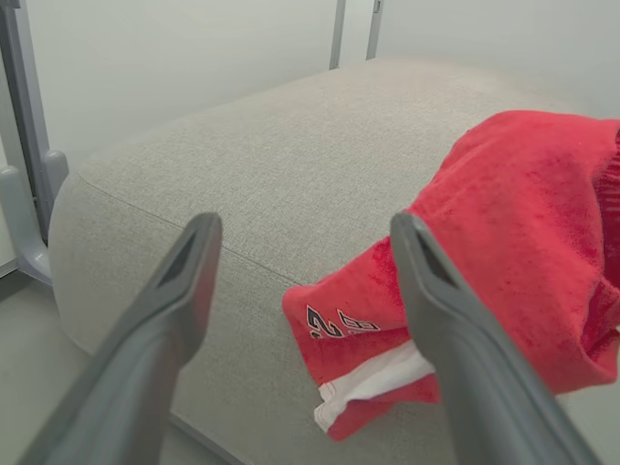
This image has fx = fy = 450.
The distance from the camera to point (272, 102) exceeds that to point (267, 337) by 290 mm.
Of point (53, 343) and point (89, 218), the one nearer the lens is point (89, 218).
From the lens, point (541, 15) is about 1132 mm away.
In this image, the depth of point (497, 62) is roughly 1250 mm.
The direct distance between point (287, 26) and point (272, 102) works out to 666 mm.
